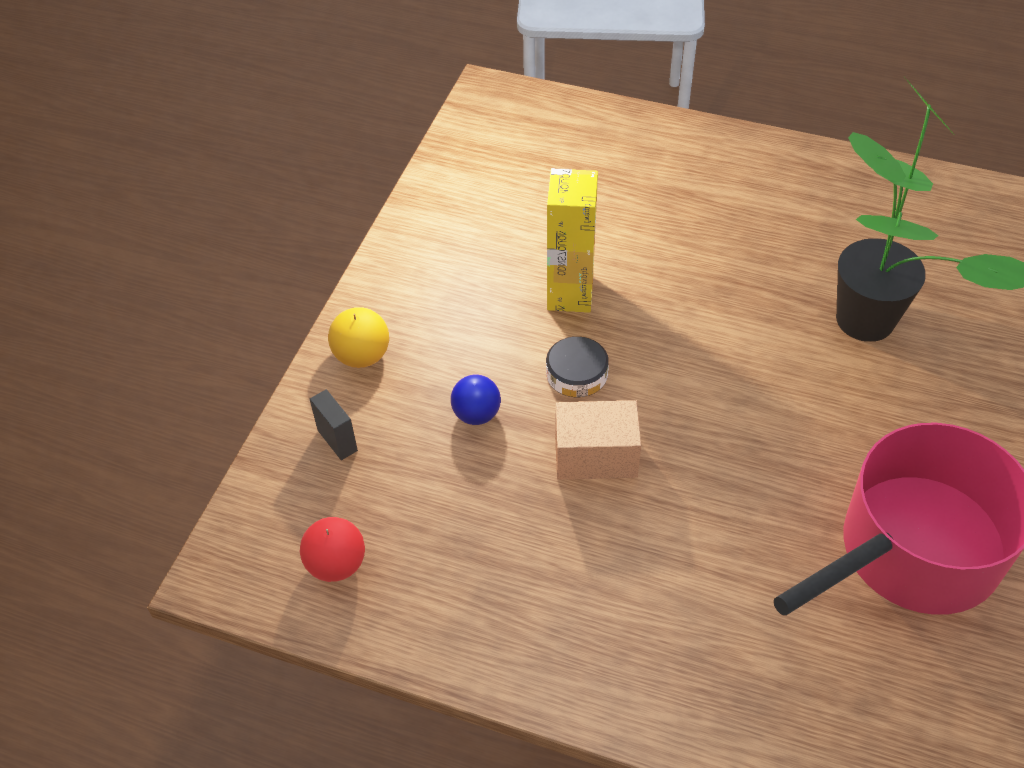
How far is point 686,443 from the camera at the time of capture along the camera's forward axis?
1.57 meters

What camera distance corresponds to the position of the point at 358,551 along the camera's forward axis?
1425mm

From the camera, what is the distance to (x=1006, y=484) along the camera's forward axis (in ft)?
4.71

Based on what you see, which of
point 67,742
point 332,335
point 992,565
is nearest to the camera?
point 992,565

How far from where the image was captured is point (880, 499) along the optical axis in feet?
4.95

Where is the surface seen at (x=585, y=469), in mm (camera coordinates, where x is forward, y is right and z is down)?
(1522, 94, 109)

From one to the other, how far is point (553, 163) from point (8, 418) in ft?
4.94

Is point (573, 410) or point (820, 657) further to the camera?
point (573, 410)

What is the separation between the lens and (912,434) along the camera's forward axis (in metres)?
1.45

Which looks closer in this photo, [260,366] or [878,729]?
[878,729]

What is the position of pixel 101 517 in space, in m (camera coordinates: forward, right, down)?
(2.537, -0.871, 0.283)

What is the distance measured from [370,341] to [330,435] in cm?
14.7

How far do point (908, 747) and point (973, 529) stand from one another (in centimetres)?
30.4

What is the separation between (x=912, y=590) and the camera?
1.38m

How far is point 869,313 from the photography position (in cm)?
160.9

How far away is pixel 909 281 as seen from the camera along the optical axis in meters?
1.60

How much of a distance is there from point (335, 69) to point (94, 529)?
5.150 ft
